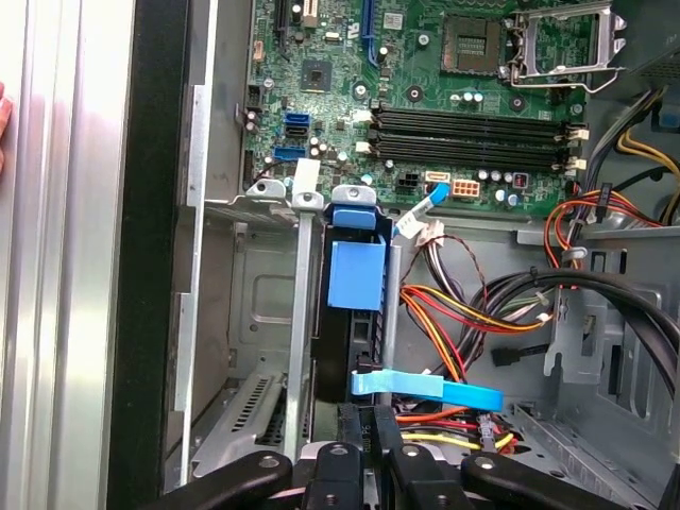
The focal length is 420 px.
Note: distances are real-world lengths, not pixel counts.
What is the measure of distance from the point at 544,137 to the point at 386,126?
113mm

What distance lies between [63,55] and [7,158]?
89 millimetres

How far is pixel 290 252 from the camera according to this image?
31.6cm

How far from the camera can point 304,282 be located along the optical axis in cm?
16.6

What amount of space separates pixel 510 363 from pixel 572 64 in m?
0.22

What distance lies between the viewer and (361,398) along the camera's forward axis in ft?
0.56

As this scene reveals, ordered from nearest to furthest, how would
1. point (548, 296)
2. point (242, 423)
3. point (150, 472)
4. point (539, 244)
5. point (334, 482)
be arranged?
point (334, 482) → point (150, 472) → point (242, 423) → point (548, 296) → point (539, 244)

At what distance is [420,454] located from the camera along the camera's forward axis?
0.365 feet

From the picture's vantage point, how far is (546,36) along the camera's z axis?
0.30 m

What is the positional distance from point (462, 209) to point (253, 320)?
0.18 m

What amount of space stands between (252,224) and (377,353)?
175 mm

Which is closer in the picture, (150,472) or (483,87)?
(150,472)

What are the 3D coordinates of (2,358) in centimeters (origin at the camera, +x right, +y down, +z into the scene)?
(-26.1, 7.6, 32.1)

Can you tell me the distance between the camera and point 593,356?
0.27 meters

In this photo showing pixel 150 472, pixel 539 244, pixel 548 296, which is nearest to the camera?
pixel 150 472

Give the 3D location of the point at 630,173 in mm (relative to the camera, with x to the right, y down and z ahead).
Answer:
(219, -66, 314)

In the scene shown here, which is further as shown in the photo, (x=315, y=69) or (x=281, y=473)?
(x=315, y=69)

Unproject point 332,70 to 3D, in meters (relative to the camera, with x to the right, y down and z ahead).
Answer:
(-0.006, -0.136, 0.300)

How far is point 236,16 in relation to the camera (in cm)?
26.3

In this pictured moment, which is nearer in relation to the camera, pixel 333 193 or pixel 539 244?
pixel 333 193

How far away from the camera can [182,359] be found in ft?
0.51

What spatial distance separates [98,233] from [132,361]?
21.3 cm

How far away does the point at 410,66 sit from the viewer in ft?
0.98
